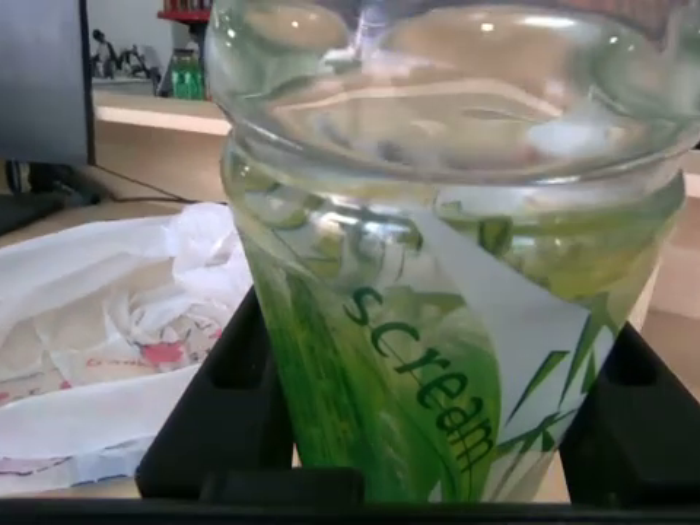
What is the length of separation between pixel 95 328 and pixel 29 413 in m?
0.171

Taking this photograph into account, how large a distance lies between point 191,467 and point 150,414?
10.70 inches

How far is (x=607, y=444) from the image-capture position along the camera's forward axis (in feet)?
0.223

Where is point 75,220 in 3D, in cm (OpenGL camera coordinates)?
(-41.3, 6.3, -74.6)

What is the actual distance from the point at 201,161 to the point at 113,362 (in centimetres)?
38.9

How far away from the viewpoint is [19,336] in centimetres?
44.3

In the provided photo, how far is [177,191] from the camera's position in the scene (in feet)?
2.558

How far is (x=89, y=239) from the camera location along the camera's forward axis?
0.455 metres

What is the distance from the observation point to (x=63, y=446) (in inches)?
11.69

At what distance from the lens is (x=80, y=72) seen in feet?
2.049

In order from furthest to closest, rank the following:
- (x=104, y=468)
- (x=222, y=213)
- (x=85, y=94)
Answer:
(x=85, y=94) → (x=222, y=213) → (x=104, y=468)

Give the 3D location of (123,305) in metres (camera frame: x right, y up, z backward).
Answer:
(-0.221, -0.042, -0.482)

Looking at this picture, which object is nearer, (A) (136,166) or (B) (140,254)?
(B) (140,254)

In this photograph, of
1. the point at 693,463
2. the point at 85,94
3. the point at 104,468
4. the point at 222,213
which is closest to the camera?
the point at 693,463

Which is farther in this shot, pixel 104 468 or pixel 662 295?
pixel 662 295

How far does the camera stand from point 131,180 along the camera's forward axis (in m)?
0.813

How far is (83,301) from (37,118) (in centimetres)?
31.8

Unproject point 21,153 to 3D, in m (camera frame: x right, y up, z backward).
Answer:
(-0.439, 0.146, -0.665)

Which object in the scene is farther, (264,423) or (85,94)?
(85,94)

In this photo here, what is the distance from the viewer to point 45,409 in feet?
0.965

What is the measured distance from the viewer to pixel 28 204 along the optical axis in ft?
2.530

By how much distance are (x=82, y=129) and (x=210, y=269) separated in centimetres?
38.5
